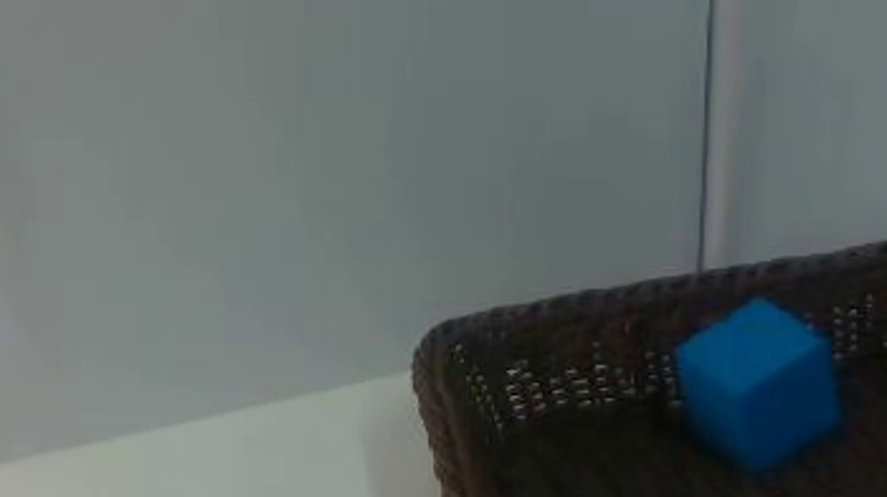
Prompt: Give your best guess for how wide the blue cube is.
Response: 7.3 cm.

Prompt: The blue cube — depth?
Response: 68.0 cm.

